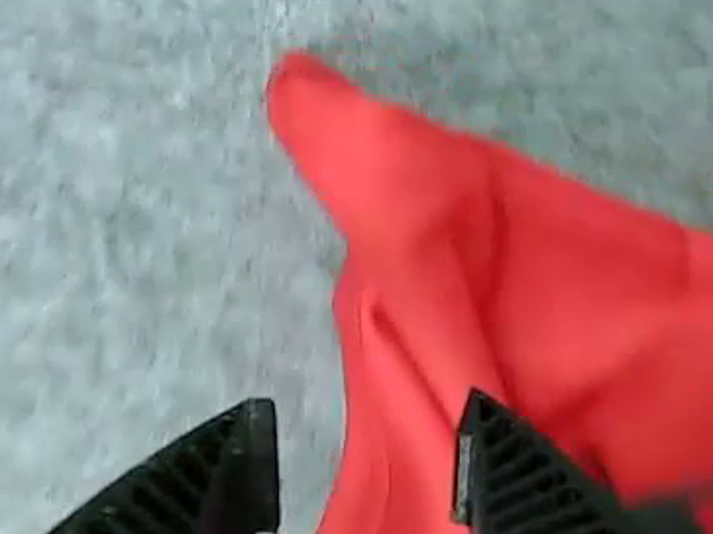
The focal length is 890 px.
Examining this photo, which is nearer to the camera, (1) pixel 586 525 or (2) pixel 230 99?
(1) pixel 586 525

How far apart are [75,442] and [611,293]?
0.388ft

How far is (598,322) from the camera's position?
0.597 feet

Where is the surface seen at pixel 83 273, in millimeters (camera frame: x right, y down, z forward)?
(-59, 1, 189)

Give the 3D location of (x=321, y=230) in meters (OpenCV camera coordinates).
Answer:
(-0.008, -0.008, 0.195)

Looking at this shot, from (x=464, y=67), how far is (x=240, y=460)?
0.109 meters

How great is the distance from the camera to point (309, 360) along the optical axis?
198 mm

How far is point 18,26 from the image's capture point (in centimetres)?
18.3

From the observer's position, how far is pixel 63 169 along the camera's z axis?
7.35 inches

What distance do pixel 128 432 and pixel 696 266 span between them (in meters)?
0.125

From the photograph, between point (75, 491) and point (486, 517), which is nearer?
point (486, 517)

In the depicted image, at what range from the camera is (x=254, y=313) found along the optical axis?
0.195 m

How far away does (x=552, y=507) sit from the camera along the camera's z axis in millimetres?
104

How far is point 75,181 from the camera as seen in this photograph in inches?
7.37

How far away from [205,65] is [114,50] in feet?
0.062

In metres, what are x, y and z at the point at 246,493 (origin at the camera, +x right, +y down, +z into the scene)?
(-0.015, 0.032, 0.124)

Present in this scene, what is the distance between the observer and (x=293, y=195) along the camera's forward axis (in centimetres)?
19.4

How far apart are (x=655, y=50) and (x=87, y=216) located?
0.422 ft

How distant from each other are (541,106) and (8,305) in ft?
0.404

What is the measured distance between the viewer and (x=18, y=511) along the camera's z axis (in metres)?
0.193

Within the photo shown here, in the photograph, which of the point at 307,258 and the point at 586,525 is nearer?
the point at 586,525
